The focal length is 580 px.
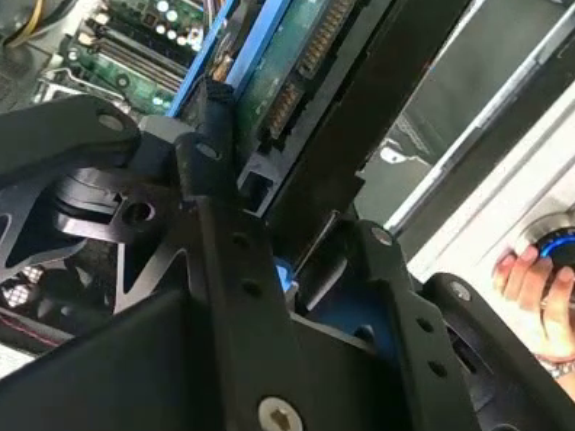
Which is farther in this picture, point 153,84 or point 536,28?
point 153,84

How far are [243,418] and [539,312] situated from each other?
22.71 inches

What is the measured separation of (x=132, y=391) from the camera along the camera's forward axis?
0.07 meters

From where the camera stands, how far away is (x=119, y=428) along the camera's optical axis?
62 millimetres

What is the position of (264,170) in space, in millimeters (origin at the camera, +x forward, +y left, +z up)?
(129, 5, 10)

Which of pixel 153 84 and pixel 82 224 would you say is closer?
pixel 82 224

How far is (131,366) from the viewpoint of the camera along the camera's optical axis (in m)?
0.07

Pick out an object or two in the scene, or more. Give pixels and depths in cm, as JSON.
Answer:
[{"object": "disk", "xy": [336, 16], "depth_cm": 11.9}]

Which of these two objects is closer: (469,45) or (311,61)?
(311,61)

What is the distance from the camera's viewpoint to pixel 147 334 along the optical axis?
0.07 metres

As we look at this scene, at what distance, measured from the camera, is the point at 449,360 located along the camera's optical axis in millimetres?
93

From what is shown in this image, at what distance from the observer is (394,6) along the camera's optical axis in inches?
4.42

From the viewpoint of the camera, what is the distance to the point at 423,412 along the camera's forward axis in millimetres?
79

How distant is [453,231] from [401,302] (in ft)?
1.66

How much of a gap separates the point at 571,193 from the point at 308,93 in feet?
1.71

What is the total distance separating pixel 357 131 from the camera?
0.12m

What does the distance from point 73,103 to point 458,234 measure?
1.723 ft

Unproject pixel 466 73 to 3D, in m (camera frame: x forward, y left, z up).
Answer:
(0.398, -0.121, 0.097)
